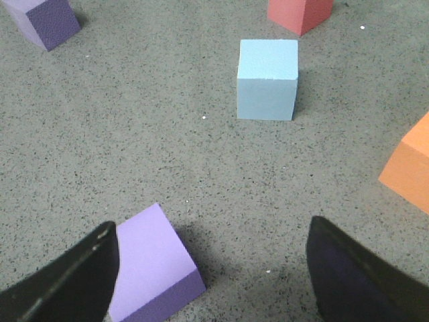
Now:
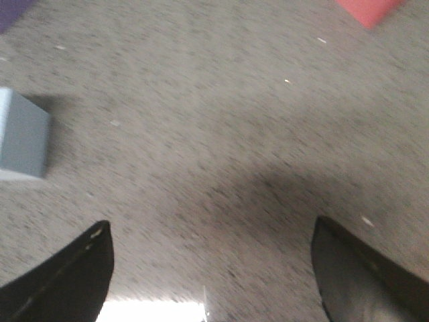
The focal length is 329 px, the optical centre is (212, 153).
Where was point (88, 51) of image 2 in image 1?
[107, 57]
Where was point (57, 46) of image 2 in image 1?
[87, 56]
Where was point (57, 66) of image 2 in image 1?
[85, 66]
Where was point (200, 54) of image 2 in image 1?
[183, 55]
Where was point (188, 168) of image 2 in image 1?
[169, 117]
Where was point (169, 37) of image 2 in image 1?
[162, 48]
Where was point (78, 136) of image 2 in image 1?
[92, 102]
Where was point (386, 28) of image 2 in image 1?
[313, 35]
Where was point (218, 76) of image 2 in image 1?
[195, 66]
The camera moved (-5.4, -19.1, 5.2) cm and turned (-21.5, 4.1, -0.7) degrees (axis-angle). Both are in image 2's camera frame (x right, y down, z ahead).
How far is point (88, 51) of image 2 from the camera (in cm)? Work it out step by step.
In image 1: (107, 57)
Lens distortion: small
Corrected for the turn = (107, 57) rotated by (21.5, -4.1, 0.7) degrees = (56, -110)
Shift in y = -110 - 51 = -161 px
Pixels from centre = -110 - 153 = -263 px
Depth = (focal length * move down - pixels from centre * move ahead) / shift = (329 * (-19.1) - (-263) * 5.2) / (-161) = (-6283.9 - (-1367.6)) / (-161) = -4916.3 / (-161) = 30.5 cm
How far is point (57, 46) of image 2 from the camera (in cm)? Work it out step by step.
In image 1: (87, 56)
Lens distortion: small
Corrected for the turn = (87, 56) rotated by (21.5, -4.1, 0.7) degrees = (30, -113)
Shift in y = -113 - 46 = -159 px
Pixels from centre = -113 - 153 = -266 px
Depth = (focal length * move down - pixels from centre * move ahead) / shift = (329 * (-19.1) - (-266) * 5.2) / (-159) = (-6283.9 - (-1383.2)) / (-159) = -4900.7 / (-159) = 30.8 cm
